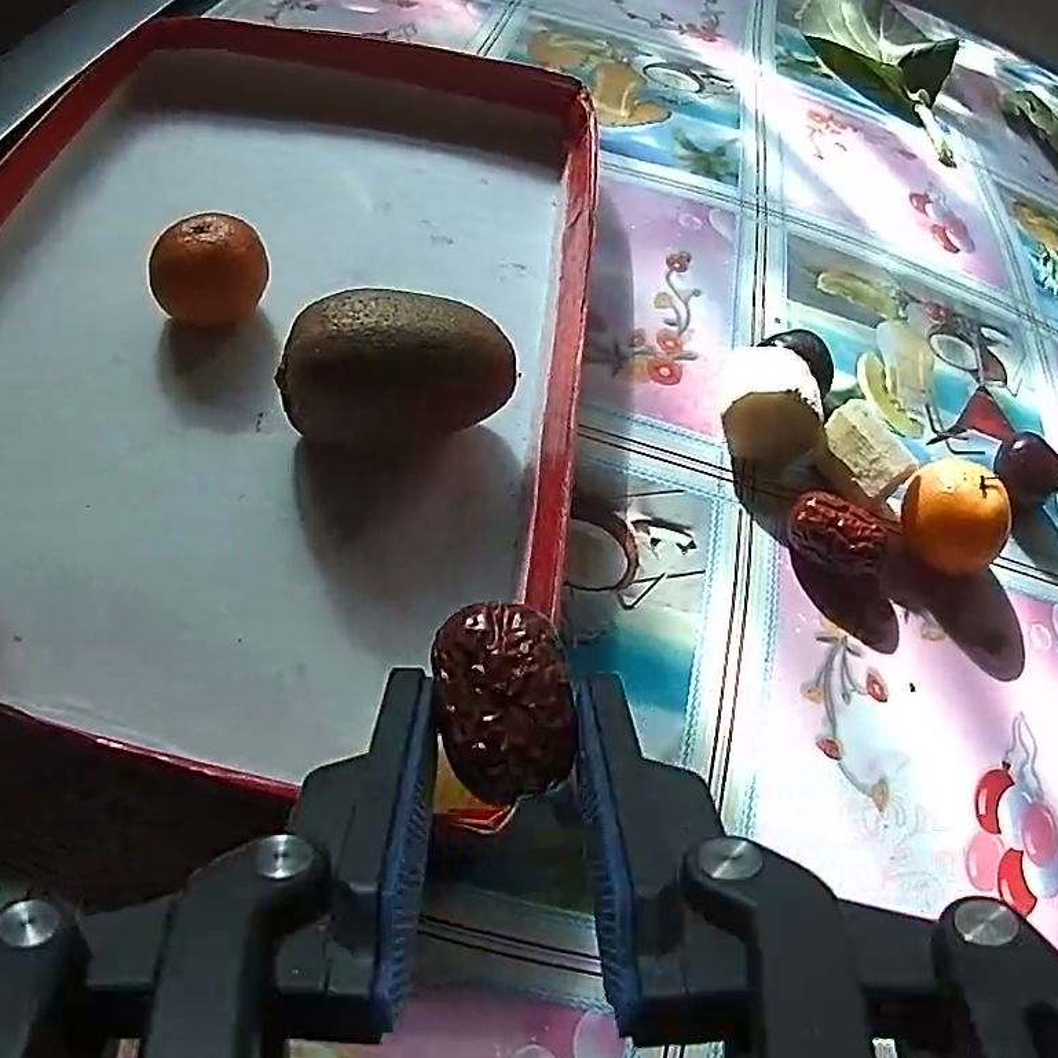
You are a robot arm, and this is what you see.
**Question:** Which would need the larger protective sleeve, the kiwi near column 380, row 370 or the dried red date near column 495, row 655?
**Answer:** the kiwi

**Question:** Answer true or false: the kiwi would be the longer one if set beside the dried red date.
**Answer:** true

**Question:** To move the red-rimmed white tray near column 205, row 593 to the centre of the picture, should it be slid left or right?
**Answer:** right

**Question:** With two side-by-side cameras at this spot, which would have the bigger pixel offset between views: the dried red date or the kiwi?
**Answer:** the dried red date

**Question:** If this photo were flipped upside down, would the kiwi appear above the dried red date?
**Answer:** no

